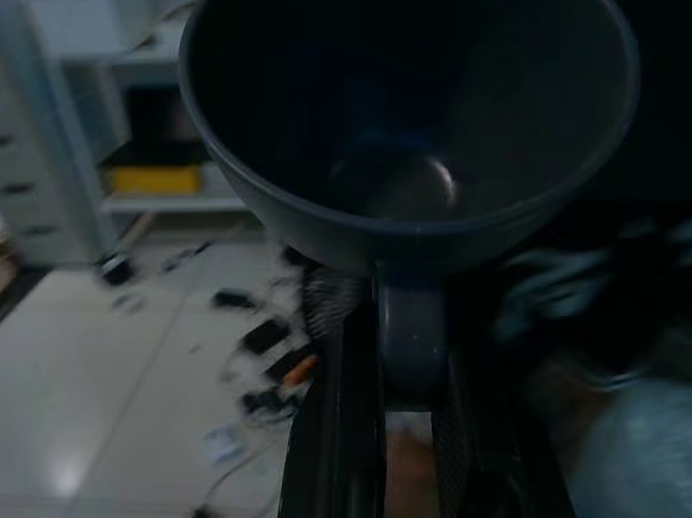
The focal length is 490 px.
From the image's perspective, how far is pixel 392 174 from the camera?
16.1cm

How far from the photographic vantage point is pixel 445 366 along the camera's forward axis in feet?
0.26

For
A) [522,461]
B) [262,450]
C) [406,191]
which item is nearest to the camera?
[522,461]

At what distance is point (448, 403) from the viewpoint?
7.8cm

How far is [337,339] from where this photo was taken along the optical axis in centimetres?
8.6

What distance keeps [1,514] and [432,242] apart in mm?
1159

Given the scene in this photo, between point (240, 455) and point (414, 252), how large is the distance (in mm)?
988

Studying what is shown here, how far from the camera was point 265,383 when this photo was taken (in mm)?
1090

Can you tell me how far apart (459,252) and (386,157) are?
0.09 meters

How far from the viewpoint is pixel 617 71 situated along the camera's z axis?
9.2 cm

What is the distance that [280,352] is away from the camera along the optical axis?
116.5 cm

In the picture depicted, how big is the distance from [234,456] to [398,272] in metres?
0.98

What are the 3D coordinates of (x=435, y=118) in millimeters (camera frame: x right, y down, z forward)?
(28, -44, 154)

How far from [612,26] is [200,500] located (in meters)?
0.98

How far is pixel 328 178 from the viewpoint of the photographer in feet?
0.53

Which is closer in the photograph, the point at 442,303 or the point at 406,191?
the point at 442,303

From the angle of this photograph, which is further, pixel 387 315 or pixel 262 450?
pixel 262 450

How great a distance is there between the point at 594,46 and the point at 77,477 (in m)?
1.11

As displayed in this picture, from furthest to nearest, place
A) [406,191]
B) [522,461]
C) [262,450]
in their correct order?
[262,450], [406,191], [522,461]

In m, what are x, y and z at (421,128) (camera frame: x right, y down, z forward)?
(0.024, -0.042, 0.158)

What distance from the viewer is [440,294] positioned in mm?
82

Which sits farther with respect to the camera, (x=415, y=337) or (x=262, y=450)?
(x=262, y=450)

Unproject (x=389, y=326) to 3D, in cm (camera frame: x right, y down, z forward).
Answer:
(0.7, 1.1, 7.9)
